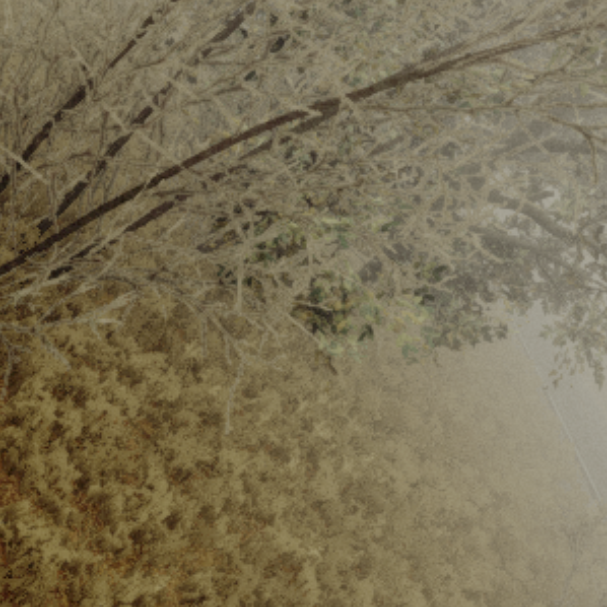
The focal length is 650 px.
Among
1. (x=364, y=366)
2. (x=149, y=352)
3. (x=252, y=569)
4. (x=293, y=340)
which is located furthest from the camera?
(x=364, y=366)

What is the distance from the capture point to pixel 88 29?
15.2ft

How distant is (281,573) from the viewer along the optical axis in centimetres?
836

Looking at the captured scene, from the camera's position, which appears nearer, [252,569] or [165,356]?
[252,569]

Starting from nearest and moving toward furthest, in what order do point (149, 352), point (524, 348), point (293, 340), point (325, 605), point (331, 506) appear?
point (325, 605)
point (149, 352)
point (331, 506)
point (293, 340)
point (524, 348)

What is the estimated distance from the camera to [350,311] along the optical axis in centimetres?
855

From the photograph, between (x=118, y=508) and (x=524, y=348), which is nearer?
(x=118, y=508)

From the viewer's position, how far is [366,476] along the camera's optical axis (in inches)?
449

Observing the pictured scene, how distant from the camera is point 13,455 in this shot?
19.9ft

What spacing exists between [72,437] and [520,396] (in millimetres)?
20457

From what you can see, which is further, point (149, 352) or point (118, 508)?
point (149, 352)

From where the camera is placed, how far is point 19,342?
654 centimetres

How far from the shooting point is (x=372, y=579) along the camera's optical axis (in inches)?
387

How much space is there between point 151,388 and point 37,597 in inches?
128

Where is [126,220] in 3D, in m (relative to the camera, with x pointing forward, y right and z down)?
(10.79, -3.09, -1.45)

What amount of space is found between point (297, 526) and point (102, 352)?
389cm

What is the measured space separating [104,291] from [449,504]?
7778mm

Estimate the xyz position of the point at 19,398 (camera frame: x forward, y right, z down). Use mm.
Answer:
(6510, -3013, 1001)

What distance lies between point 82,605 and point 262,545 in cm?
286

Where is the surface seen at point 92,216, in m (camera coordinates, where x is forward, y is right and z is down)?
(5.47, -1.88, -0.78)

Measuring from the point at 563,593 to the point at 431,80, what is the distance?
34.8 ft

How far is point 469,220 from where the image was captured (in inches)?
293

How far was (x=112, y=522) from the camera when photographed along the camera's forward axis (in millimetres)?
6722
